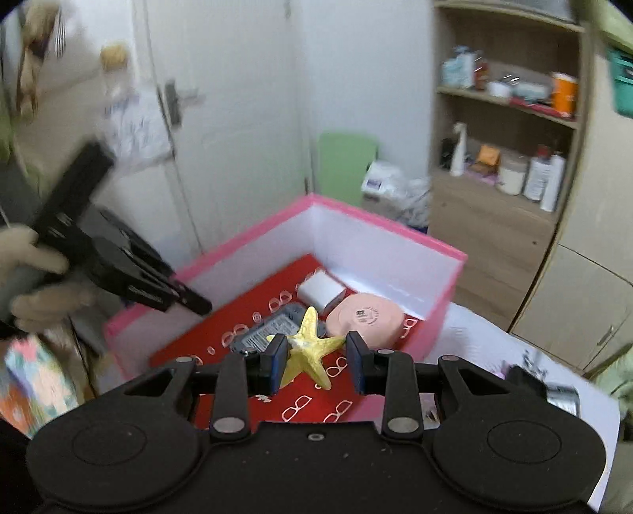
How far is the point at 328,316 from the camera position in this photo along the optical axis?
1.024 feet

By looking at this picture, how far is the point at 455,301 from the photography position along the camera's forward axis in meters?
1.14

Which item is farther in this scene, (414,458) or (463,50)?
(463,50)

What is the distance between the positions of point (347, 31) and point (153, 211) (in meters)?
1.25

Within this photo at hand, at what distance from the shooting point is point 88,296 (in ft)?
0.62

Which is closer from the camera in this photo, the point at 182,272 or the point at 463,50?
the point at 182,272

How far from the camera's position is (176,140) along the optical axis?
1063mm

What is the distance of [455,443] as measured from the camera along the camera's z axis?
4.9 cm

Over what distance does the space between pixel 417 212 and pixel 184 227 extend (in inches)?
41.65

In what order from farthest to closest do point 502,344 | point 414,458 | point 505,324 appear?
point 505,324
point 502,344
point 414,458

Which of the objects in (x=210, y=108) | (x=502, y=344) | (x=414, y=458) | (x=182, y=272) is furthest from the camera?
(x=210, y=108)

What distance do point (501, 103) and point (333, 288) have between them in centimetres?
79.9

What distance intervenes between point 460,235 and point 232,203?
1069 millimetres

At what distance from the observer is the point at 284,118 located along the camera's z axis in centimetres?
143.6

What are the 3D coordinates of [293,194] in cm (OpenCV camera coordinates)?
(-12.8, -47.9, 173.1)

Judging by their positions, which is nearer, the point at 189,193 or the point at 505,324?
the point at 505,324

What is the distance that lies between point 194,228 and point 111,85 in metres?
0.78

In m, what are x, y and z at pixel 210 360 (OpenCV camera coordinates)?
(-0.108, 0.089, 0.284)

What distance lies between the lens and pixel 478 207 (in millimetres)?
859

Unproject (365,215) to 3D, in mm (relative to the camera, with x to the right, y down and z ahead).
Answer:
(57, -66, 324)

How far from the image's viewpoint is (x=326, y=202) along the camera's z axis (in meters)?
0.36

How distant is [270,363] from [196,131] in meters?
1.31

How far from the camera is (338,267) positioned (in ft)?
1.29
